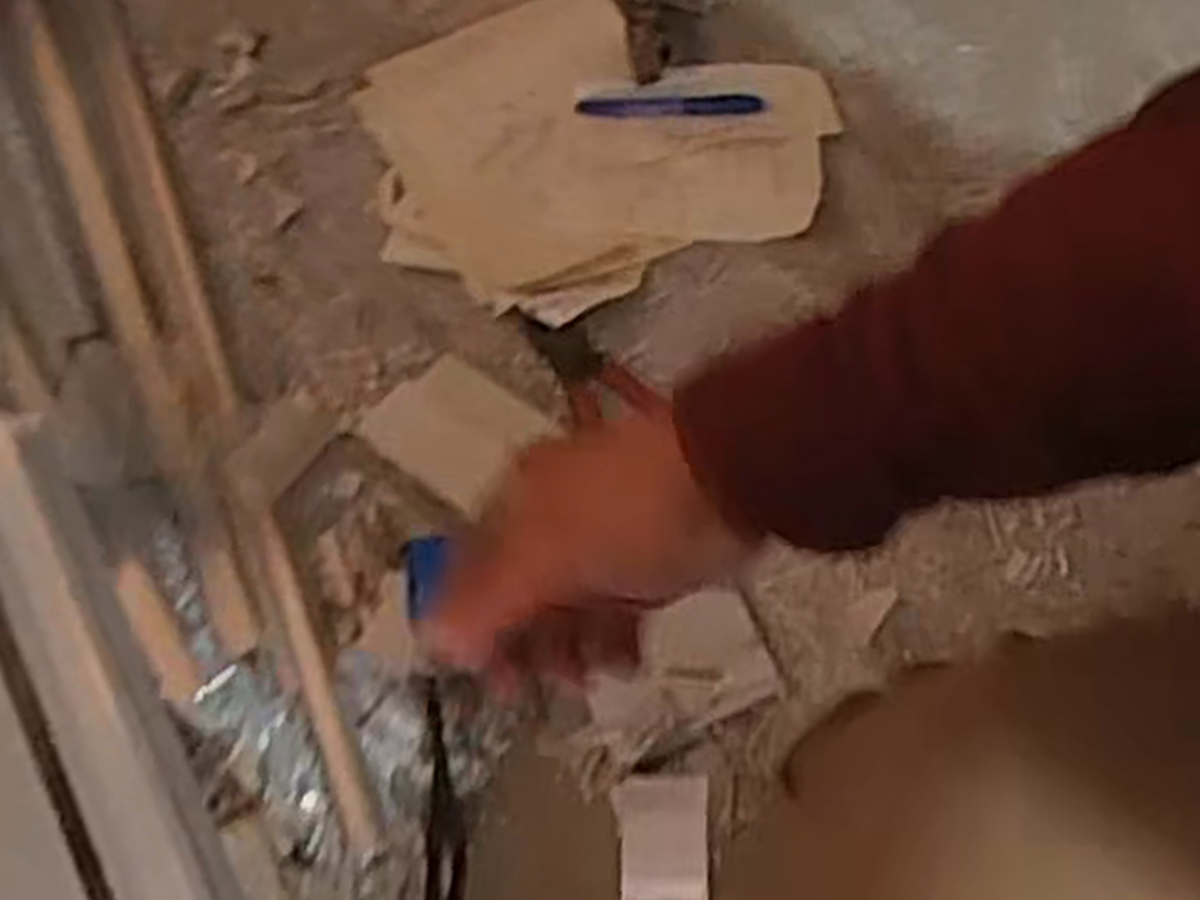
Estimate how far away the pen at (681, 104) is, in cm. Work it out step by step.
Edges: (575, 107), (765, 105)
Actual span across the view ≈ 13.9 cm
Apparent span = √((765 − 575)² + (107 − 105)²) = 190 px
Focal length ≈ 1380 px
Distance = focal length × actual span / apparent span = 1380 × 13.9 / 190 = 101.0 cm
